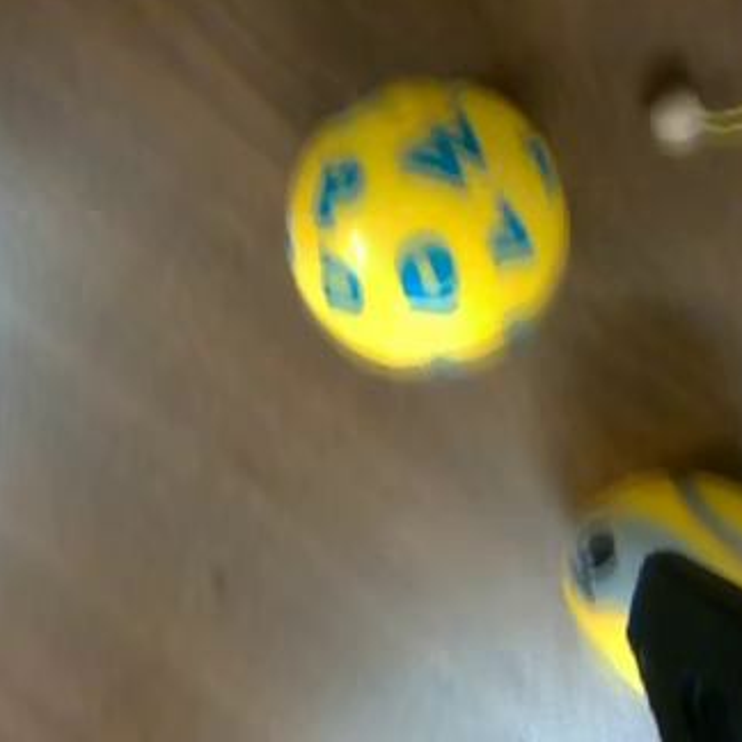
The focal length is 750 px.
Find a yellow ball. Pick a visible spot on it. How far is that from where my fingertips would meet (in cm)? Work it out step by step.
Where the fingertips would meet: at (279, 595), depth ≈ 9.5 cm
Yellow ball: at (429, 216), depth ≈ 14.9 cm
Forward = object depth - fingertip depth = 14.9 - 9.5 = 5.4 cm
Right of the fingertips ≈ 2.9 cm
Down from the fingertips ≈ -5.7 cm
Distance = √(forward² + right² + down²) = √(5.4² + 2.9² + (-5.7)²) = 8.4 cm
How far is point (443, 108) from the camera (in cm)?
15.5
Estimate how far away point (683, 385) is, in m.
0.204
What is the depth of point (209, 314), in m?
0.235
